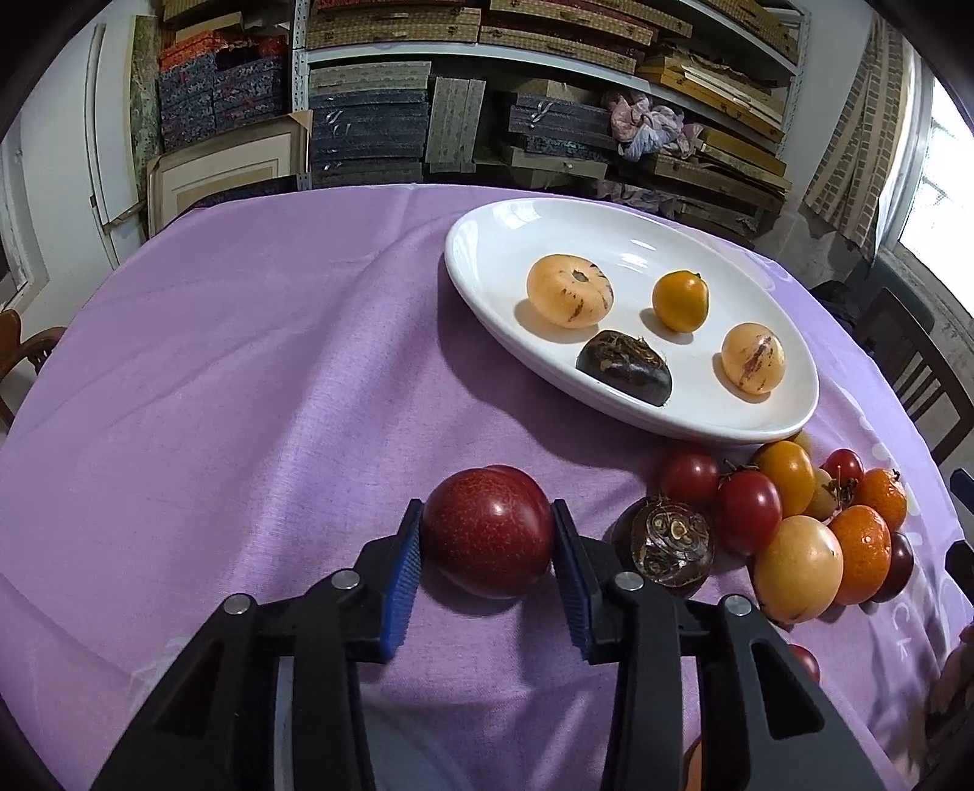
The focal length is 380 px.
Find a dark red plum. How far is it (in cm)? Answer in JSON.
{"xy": [489, 530], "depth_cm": 9.4}
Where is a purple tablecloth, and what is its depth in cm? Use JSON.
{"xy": [244, 378], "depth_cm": 16.2}
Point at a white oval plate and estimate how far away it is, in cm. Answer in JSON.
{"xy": [487, 244], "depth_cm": 22.9}
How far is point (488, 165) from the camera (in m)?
1.09
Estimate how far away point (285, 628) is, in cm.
6.3
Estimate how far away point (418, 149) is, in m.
1.01
